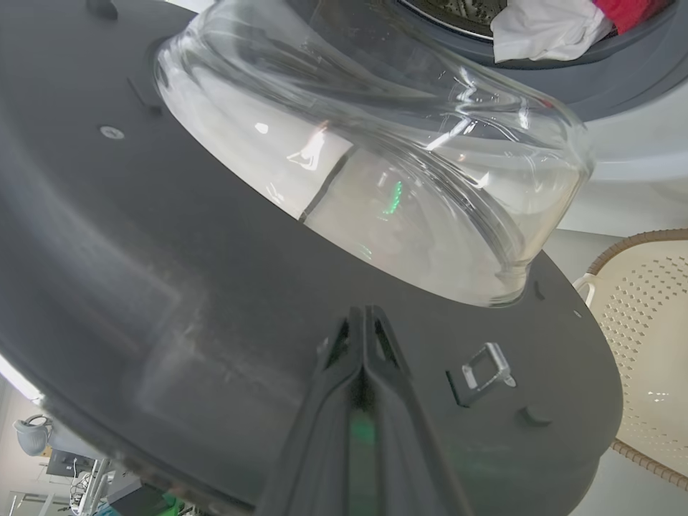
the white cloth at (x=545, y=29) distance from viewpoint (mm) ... 342
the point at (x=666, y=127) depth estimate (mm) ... 294
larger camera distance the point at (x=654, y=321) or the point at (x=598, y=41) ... point at (x=654, y=321)
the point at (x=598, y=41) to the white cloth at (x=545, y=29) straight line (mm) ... 49
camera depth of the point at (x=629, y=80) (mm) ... 300
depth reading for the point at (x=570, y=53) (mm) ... 334
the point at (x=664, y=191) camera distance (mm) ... 356
